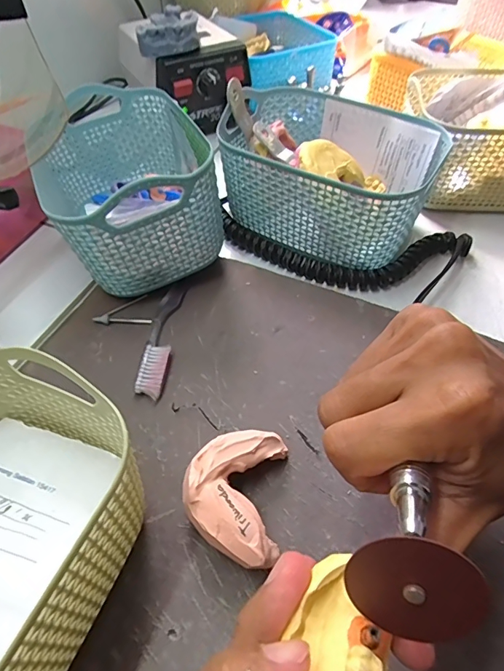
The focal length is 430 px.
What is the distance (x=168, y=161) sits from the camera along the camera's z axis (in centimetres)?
40.7

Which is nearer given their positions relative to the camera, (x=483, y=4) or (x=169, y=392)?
(x=169, y=392)

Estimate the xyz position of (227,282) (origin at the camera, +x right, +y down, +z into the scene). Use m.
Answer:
(-0.019, -0.042, 0.347)

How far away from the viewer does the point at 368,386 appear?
16.5cm

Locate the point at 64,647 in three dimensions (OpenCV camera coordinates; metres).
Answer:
(-0.074, 0.124, 0.172)

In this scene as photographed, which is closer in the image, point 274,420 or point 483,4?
point 274,420

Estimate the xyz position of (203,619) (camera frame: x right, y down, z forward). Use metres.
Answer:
(-0.023, 0.136, 0.208)

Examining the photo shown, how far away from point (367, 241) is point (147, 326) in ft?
0.566

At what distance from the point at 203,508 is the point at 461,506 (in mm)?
117

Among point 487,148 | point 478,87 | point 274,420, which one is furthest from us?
point 478,87

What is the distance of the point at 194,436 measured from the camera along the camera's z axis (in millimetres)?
265

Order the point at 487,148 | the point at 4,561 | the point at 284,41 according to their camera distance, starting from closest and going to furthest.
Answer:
the point at 4,561 < the point at 487,148 < the point at 284,41

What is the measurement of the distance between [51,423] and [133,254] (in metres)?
0.121

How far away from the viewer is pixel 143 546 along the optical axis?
0.747ft

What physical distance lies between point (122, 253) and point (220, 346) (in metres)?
0.091

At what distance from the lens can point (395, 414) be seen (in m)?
0.150

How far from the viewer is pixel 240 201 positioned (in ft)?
1.192

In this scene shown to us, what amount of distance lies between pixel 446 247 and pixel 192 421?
0.257 meters

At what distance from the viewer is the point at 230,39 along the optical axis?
449 millimetres

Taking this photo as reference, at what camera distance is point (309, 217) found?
328 mm

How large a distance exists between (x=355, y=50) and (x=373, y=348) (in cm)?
54.9

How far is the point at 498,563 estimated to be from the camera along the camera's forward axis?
0.729 ft

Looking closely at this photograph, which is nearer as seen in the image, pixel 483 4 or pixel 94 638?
pixel 94 638
